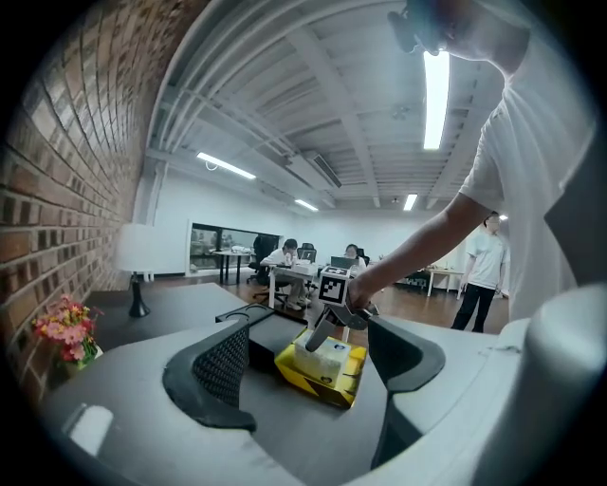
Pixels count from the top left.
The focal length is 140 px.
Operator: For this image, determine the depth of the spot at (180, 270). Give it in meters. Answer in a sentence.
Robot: Relative to the camera, the spot at (180, 270) sits at a depth of 2.684 meters.
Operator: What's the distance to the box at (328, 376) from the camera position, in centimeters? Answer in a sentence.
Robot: The box at (328, 376) appears at a camera distance of 27.5 centimeters.
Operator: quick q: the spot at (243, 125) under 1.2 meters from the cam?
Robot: No.
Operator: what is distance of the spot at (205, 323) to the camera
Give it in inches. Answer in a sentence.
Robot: The estimated depth of the spot at (205, 323) from the camera is 18.3 inches.
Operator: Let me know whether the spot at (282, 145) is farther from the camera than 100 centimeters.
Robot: Yes.
